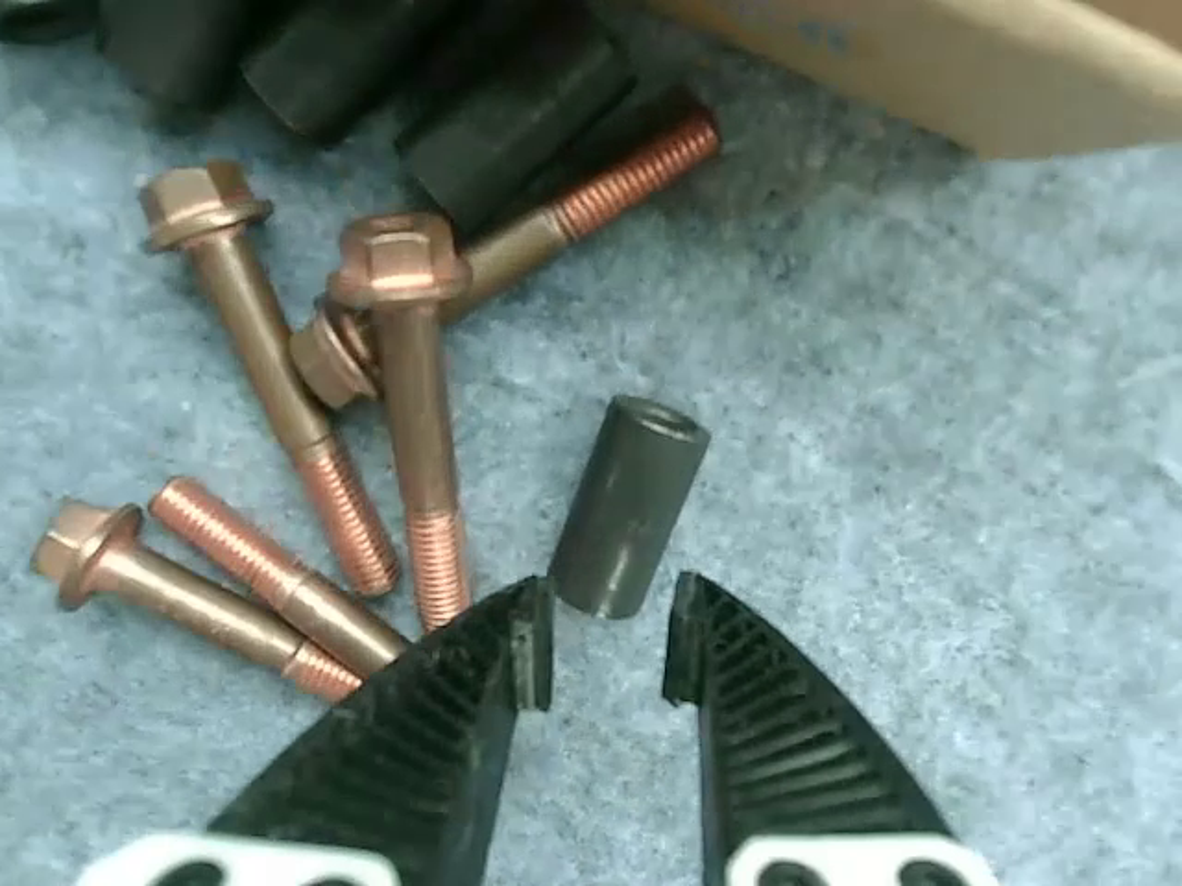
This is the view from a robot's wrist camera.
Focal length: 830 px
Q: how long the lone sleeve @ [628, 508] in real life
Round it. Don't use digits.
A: Four centimetres
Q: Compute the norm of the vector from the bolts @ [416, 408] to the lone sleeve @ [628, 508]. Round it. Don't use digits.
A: Four centimetres
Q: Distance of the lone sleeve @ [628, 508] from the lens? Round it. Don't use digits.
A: Thirteen centimetres
